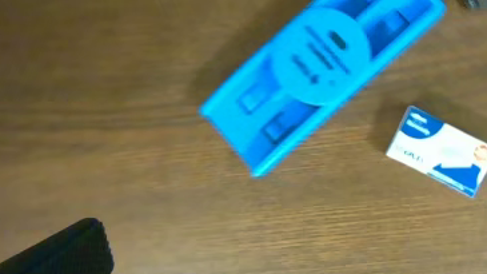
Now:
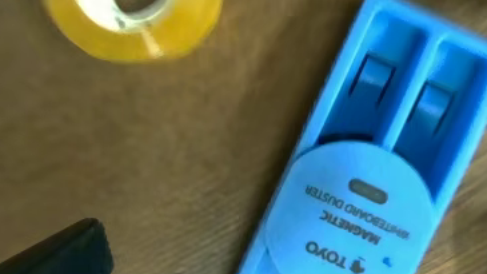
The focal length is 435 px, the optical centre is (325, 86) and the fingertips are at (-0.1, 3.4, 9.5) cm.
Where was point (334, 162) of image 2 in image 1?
[326, 18]
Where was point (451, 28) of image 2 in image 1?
out of view
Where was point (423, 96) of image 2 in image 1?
[391, 17]
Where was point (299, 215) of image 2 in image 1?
[296, 39]
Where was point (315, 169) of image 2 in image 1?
[315, 17]
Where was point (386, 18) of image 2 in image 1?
out of view
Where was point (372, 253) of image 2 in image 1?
[326, 74]
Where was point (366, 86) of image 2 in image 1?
out of view
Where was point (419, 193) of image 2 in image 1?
[364, 52]
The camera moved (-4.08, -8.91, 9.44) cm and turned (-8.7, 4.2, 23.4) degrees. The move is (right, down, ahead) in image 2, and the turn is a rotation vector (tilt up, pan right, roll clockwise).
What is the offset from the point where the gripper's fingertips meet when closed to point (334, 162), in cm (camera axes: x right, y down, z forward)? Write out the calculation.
Match in image 1: (326, 18)
Lens distortion: small
Corrected for the turn = (326, 18) rotated by (8.7, -4.2, -23.4) degrees = (252, -38)
Disparity in y = -38 - 162 = -200 px
Pixels from centre = -38 - 86 = -124 px
Depth = (focal length × move down - pixels from centre × move ahead) / disparity = (435 × (-8.91) - (-124) × 9.44) / (-200) = (-3875.85 - (-1170.56)) / (-200) = -2705.29 / (-200) = 13.5 cm
Right of the camera = (x - centre x) × depth / focal length = (334 - 325) × 13.5 / 435 = 0.3 cm
Down from the camera = (y - centre y) × depth / focal length = (162 - 86) × 13.5 / 435 = 2.4 cm
Offset = (right, down, depth) - fingertips = (0.3, 2.4, 13.5) - (-0.1, 3.4, 9.5) = (0.4, -1.0, 4.0) cm
Would the fingertips close on that exact spot? no
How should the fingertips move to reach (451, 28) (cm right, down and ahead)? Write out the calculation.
Match in image 1: out of view, so can't triangulate
Depth ≈ 13.8 cm
Right of the camera = (x - centre x) × depth / focal length = (451 - 325) × 13.8 / 435 = 4.0 cm
Down from the camera = (y - centre y) × depth / focal length = (28 - 86) × 13.8 / 435 = -1.8 cm
Offset = (right, down, depth) - fingertips = (4.0, -1.8, 13.8) - (-0.1, 3.4, 9.5) = (4.1, -5.2, 4.3) cm
Would the fingertips close on that exact spot? no
